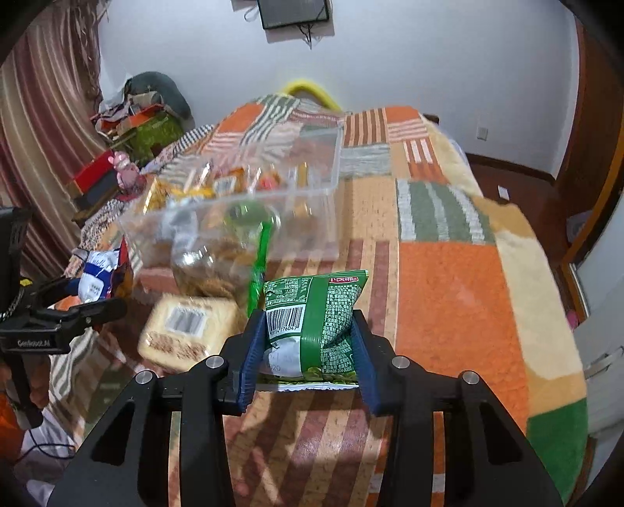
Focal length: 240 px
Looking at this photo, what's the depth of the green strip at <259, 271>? That's 0.186 meters.
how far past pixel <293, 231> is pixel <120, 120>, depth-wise Estimated 0.939 meters.
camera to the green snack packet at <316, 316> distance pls Close to 0.108 meters.
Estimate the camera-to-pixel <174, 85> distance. Approximately 1.218 meters.
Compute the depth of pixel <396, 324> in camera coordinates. Somewhere near 0.156 meters.
